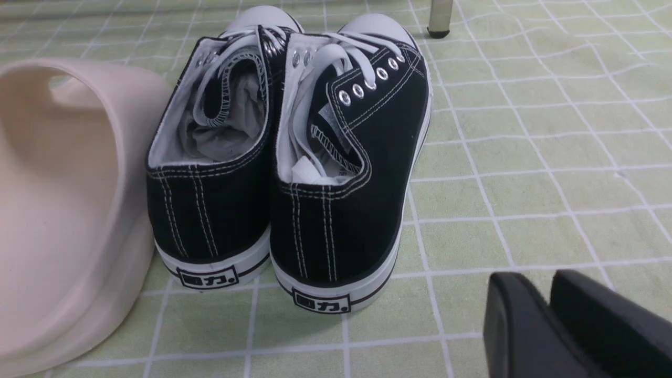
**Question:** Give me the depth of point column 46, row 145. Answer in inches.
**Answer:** 13.4 inches

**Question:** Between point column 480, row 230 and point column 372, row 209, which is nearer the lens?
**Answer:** point column 372, row 209

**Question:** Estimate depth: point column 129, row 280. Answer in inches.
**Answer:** 10.3 inches

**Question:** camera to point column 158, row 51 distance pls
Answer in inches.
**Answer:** 20.0 inches

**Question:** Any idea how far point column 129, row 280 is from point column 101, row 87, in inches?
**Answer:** 4.7 inches

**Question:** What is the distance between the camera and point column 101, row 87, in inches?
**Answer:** 11.5 inches

